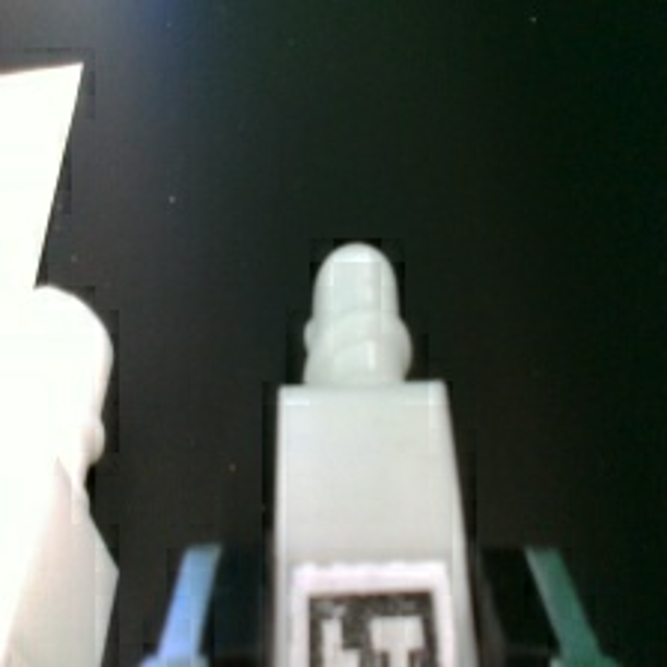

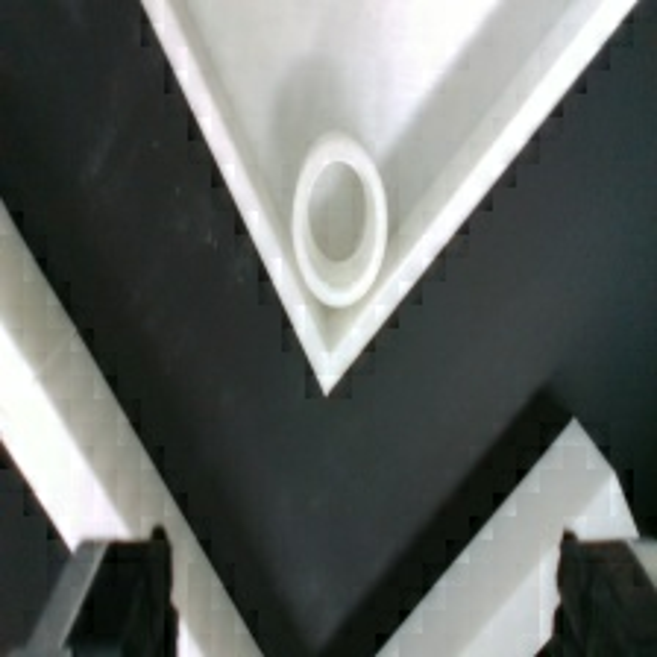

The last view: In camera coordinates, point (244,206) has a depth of 150 mm.
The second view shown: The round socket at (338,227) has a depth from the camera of 178 mm.
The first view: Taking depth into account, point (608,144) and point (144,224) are 151 mm apart.
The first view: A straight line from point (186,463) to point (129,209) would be 58 mm long.
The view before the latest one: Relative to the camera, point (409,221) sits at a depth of 145 mm.
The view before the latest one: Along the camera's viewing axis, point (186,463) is 115 mm out.
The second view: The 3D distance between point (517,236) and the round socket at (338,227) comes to 73 mm.
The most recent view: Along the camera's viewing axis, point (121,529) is 172 mm out.
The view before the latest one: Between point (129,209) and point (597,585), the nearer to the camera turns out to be point (597,585).
